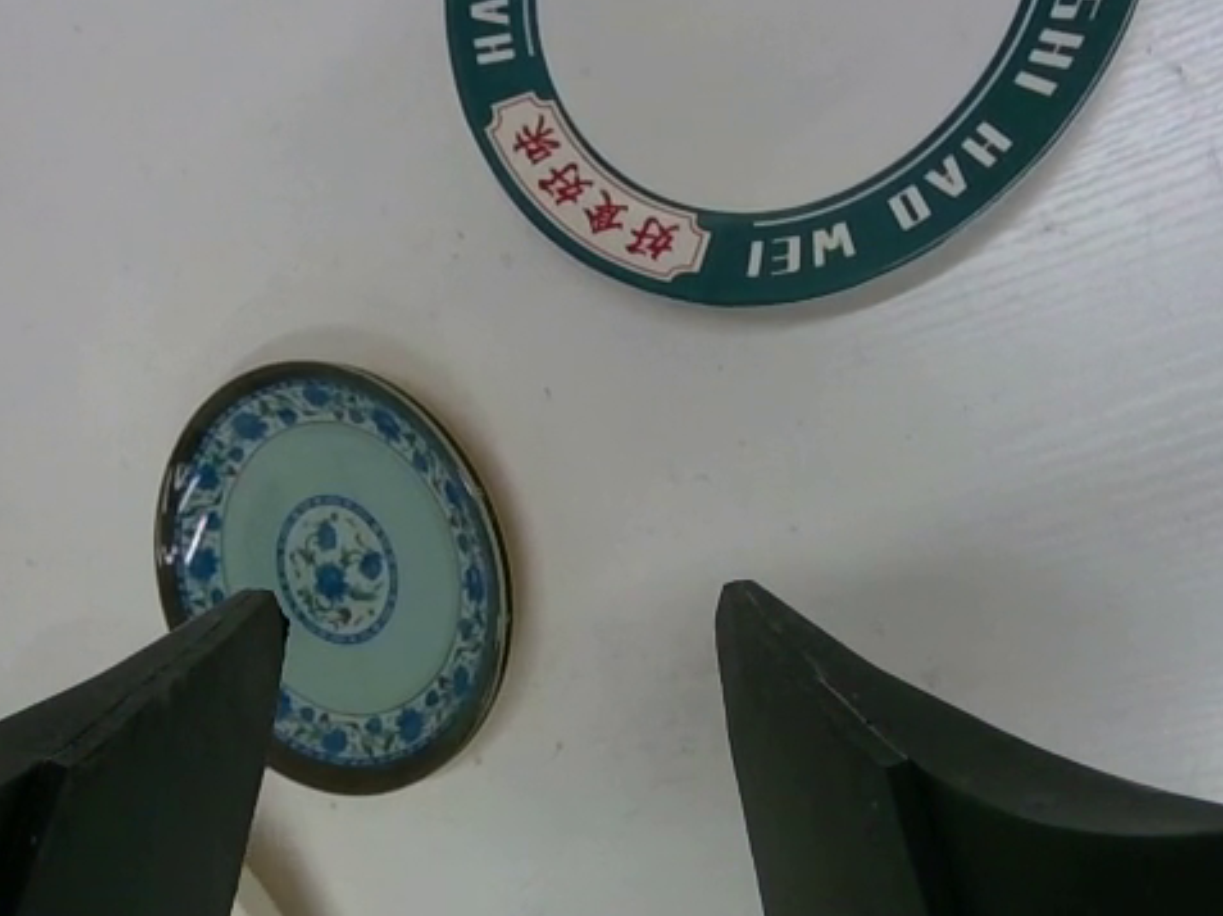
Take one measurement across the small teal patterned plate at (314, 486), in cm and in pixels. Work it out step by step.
Physical size: about 14.7 cm
Edges: (216, 396), (463, 746)
Size in pixels = sqrt((463 - 216)^2 + (746 - 396)^2) = 428 px
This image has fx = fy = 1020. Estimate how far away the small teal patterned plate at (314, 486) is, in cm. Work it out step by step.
Distance from the camera = focal length * physical size / size in pixels = 1020 * 14.7 / 428 = 35.0 cm
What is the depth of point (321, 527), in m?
0.355
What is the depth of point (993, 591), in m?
0.266
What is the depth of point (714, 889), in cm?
31.4
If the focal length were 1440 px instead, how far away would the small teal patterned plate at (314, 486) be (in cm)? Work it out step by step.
Distance from the camera = focal length * physical size / size in pixels = 1440 * 14.7 / 428 = 49.5 cm
